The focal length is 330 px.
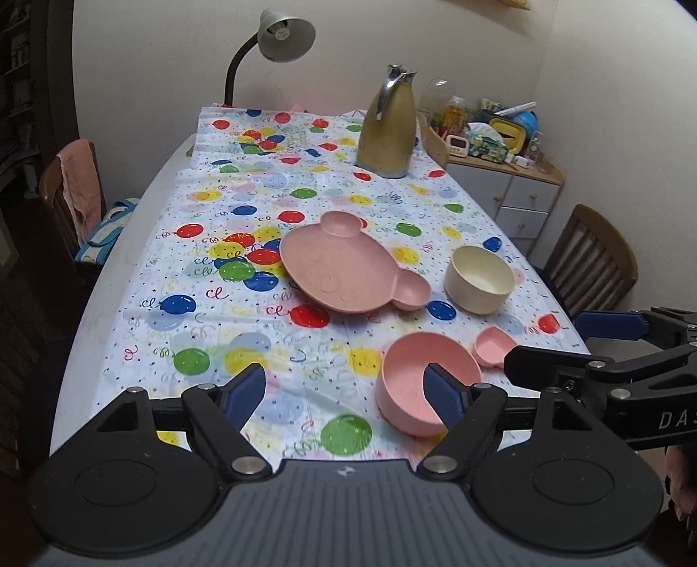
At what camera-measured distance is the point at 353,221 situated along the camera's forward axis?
1.787ft

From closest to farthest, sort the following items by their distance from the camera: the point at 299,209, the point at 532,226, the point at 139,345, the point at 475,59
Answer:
the point at 139,345 < the point at 299,209 < the point at 475,59 < the point at 532,226

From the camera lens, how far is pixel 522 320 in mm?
471

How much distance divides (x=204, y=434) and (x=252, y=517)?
31mm

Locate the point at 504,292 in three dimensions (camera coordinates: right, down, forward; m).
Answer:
(0.247, 0.002, 0.464)

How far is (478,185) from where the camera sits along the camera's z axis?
989 mm

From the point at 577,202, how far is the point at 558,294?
0.37 meters

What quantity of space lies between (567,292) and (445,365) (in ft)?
3.34

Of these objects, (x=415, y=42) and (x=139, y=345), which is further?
(x=415, y=42)

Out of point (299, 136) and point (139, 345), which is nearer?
point (139, 345)

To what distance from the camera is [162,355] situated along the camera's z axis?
33.7 centimetres

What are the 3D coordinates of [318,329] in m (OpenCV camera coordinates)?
(-0.032, 0.048, 0.404)

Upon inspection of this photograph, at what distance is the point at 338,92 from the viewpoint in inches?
38.76

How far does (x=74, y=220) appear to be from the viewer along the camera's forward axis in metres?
0.77

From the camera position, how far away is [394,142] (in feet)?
2.34

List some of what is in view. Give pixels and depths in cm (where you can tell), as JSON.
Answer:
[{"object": "pink bear-shaped plate", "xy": [344, 270], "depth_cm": 49.3}, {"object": "gold jug", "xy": [386, 131], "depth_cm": 69.3}, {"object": "cream bowl", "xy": [479, 279]}, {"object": "pink bowl", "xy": [406, 384], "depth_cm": 35.9}, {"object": "small pink heart dish", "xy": [492, 343], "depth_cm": 42.3}]

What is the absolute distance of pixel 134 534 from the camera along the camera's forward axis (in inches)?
1.34

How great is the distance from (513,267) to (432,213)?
0.20 metres
